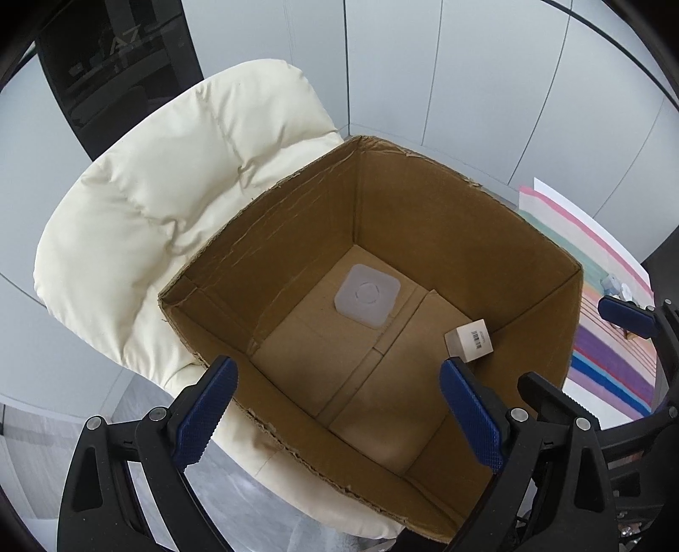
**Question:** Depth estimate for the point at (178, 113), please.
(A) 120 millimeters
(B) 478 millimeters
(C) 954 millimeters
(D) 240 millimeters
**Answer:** D

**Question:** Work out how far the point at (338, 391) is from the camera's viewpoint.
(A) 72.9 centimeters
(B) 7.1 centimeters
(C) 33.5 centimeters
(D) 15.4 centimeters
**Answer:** C

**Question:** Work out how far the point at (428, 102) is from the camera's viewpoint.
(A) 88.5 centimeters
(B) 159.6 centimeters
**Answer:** A

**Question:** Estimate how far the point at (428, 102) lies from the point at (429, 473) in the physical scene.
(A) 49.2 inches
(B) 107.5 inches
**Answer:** A

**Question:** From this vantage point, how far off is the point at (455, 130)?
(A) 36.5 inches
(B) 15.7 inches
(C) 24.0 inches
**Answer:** A

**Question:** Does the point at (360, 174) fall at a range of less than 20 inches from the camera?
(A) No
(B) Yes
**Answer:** B

